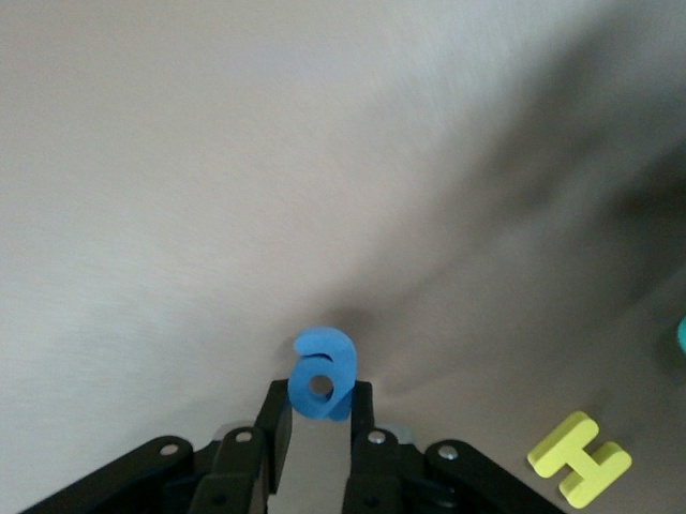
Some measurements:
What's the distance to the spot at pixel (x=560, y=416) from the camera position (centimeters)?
17.4cm
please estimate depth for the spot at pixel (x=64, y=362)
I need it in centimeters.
17.0cm
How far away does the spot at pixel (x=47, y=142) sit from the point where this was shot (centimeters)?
15.8cm
